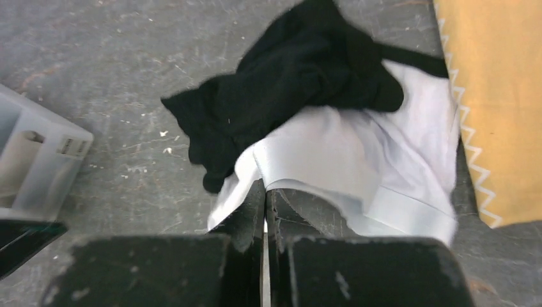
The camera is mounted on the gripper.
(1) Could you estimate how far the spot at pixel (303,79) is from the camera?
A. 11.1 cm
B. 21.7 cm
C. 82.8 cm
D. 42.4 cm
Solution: B.
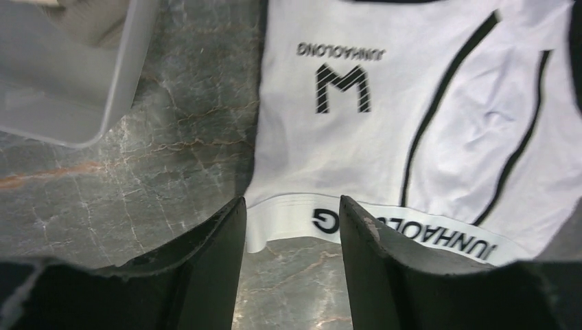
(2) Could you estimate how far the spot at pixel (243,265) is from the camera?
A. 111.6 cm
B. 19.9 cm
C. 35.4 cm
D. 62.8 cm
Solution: B.
